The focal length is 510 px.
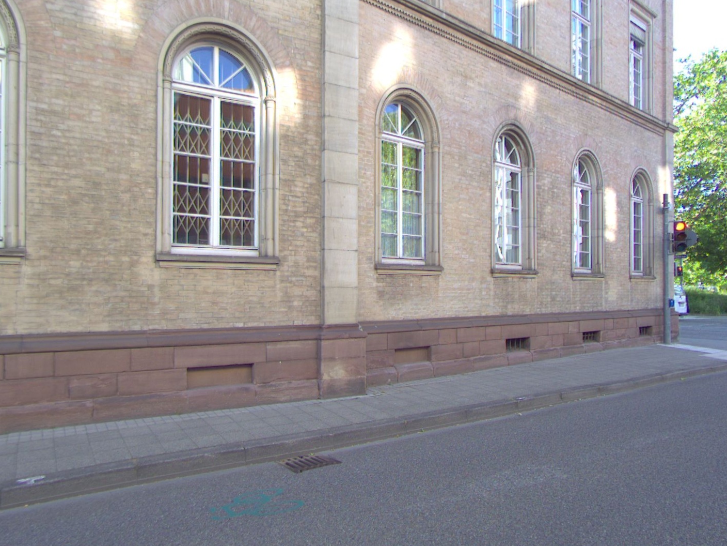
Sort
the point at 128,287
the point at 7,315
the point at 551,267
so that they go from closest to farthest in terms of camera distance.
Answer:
the point at 7,315, the point at 128,287, the point at 551,267

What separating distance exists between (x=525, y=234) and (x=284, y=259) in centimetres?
609

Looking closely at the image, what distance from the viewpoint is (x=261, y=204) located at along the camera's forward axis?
6.57 metres

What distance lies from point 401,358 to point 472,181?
3.50 metres

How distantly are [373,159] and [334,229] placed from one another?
158 cm

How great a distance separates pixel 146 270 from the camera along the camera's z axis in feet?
18.8

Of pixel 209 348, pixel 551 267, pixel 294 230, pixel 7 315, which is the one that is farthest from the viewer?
pixel 551 267

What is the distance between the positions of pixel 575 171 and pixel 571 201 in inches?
35.2

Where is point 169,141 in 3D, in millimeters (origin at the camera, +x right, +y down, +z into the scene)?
(-2422, -1576, 6192)

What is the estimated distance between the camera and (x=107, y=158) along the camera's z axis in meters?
5.51

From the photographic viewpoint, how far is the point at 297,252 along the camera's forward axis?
22.3 ft

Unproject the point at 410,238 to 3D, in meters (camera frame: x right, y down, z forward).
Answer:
(0.80, -0.58, 9.00)

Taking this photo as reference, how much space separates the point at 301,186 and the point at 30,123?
3194 millimetres

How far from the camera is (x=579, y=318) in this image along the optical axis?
12.1 m

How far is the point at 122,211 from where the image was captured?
5.63m

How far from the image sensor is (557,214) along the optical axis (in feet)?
38.1

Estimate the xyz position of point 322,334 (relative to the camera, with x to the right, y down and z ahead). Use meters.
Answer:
(-0.55, 0.79, 6.74)

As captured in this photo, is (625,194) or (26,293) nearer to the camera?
(26,293)

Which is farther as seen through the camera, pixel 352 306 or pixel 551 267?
pixel 551 267

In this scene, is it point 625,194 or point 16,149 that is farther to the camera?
point 625,194

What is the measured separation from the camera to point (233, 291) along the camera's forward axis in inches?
248

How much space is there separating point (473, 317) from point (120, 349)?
6259 millimetres

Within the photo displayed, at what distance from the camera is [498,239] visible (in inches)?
414
